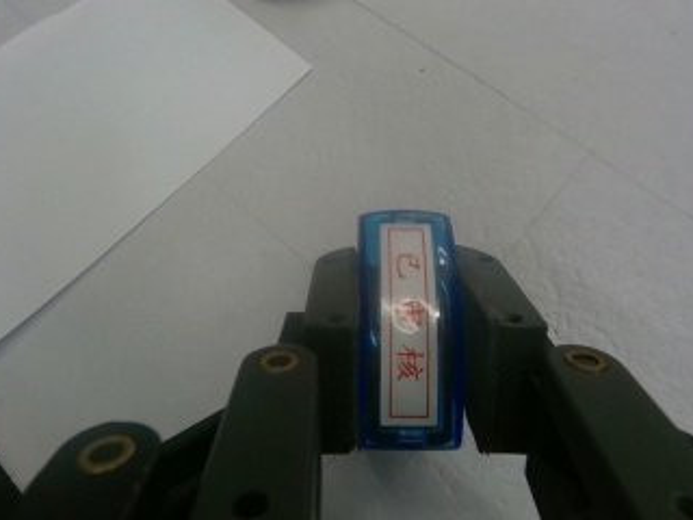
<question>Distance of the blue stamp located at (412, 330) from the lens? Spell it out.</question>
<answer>eighty-two millimetres</answer>
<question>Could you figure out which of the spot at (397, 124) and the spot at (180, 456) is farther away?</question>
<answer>the spot at (397, 124)</answer>
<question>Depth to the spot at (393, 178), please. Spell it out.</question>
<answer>one hundred sixty-two millimetres</answer>
